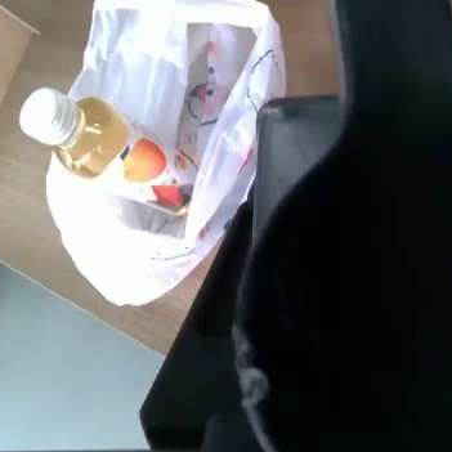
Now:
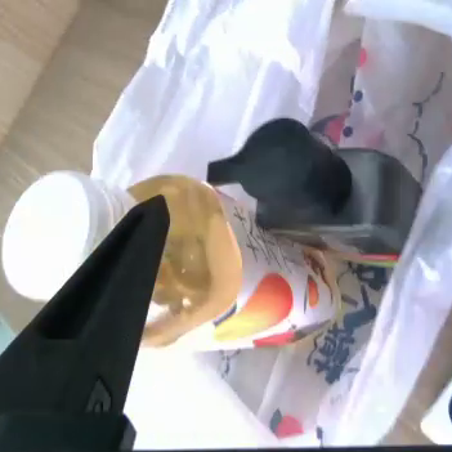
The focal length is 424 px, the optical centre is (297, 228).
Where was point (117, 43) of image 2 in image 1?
[61, 64]
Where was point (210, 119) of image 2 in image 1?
[128, 97]
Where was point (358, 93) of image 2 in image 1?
[211, 68]
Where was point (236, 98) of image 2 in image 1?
[142, 82]
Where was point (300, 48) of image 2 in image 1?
[173, 46]
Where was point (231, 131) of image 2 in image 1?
[141, 101]
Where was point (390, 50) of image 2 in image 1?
[226, 41]
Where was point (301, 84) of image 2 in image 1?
[178, 68]
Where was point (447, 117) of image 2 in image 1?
hidden
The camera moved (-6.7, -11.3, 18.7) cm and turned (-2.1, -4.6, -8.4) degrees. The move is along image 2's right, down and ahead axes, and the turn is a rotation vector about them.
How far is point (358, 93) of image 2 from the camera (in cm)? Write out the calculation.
Match in image 1: (211, 68)
Lens distortion: small
Corrected for the turn = (211, 68) rotated by (2.1, 4.6, 8.4) degrees = (270, 43)
Shift in x = 270 − 358 = -88 px
Pixels from centre = 270 − 297 = -27 px
Depth = (focal length × move right − pixels from centre × move ahead) / shift = (424 × (-6.7) − (-27) × 18.7) / (-88) = (-2840.8 − (-504.9)) / (-88) = -2335.9 / (-88) = 26.5 cm
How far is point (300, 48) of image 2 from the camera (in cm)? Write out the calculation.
Match in image 1: (173, 46)
Lens distortion: small
Corrected for the turn = (173, 46) rotated by (2.1, 4.6, 8.4) degrees = (236, 17)
Shift in x = 236 − 300 = -64 px
Pixels from centre = 236 − 297 = -61 px
Depth = (focal length × move right − pixels from centre × move ahead) / shift = (424 × (-6.7) − (-61) × 18.7) / (-64) = (-2840.8 − (-1140.7)) / (-64) = -1700.1 / (-64) = 26.6 cm
